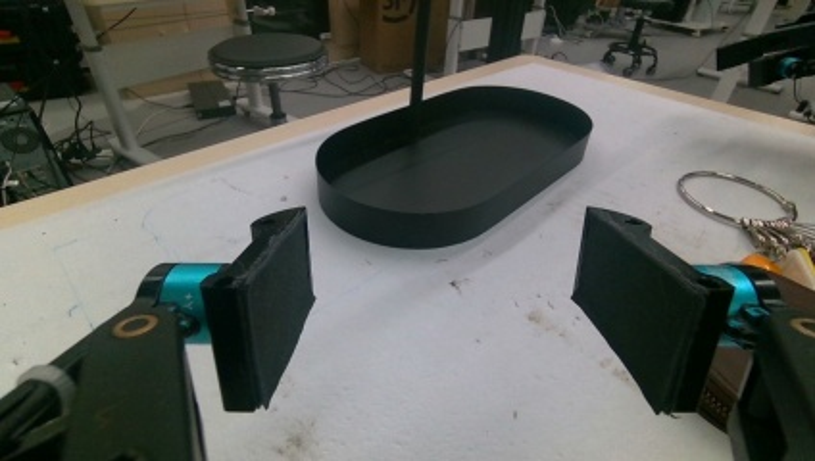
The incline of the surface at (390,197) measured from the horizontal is 1 degree.
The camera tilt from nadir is 53 degrees.
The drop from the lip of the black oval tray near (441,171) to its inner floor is 0.03 m.
